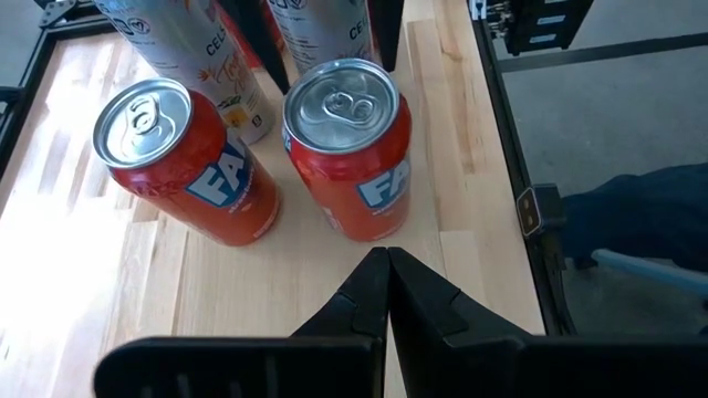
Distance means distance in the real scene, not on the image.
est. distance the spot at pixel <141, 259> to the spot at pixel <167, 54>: 0.33 m
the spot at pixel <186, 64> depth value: 0.22 m
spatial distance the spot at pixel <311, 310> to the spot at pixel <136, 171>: 0.14 m
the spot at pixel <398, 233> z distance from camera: 0.26 m
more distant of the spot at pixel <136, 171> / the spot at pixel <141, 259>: The spot at pixel <141, 259>
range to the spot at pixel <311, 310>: 0.25 m
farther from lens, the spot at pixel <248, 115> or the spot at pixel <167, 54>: The spot at pixel <248, 115>
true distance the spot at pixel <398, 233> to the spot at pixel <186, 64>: 0.18 m
